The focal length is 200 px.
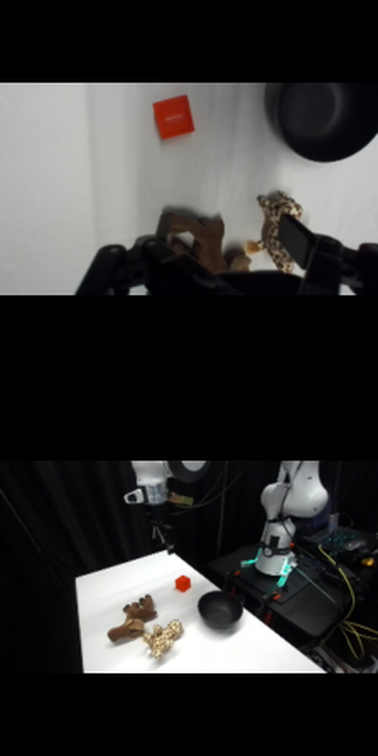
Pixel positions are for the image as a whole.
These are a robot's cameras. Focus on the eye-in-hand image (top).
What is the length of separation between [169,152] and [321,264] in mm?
328

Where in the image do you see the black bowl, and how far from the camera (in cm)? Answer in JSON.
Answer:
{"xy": [324, 118], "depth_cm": 37.1}

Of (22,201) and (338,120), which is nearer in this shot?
(338,120)

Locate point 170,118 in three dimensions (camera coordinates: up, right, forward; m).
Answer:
(0.114, -0.029, 0.318)

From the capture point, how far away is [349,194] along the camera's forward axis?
1.367 feet

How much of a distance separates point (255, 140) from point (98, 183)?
0.31m

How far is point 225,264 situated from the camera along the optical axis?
0.40 meters

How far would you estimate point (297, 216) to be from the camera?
0.36m

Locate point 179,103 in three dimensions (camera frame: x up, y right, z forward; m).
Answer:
(0.135, -0.015, 0.313)

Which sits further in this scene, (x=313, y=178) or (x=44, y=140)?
(x=313, y=178)

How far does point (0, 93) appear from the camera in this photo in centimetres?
34.8

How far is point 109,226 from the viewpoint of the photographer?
0.42 meters

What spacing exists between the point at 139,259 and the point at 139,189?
30.8cm

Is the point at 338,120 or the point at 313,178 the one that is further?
the point at 313,178

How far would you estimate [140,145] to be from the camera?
37.8 cm

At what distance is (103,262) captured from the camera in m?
0.09

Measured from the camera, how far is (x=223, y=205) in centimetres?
41.3

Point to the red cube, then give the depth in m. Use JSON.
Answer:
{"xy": [172, 117], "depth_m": 0.318}

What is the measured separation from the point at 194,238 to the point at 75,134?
0.30 m
